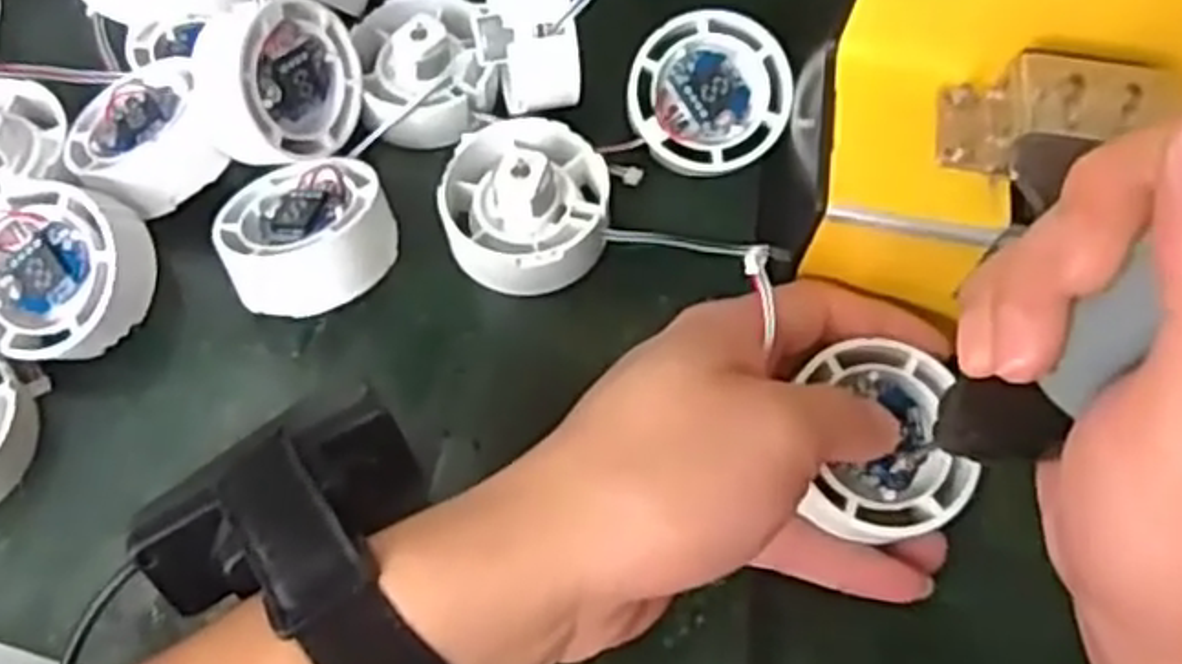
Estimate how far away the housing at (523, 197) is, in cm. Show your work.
Opposite edges: (523, 118), (523, 298)
Real span: about 5.9 cm
Apparent span = 298 - 118 = 180 px
Focal length: about 1090 px
Distance from the camera = focal length * real span / apparent span = 1090 * 5.9 / 180 = 35.7 cm
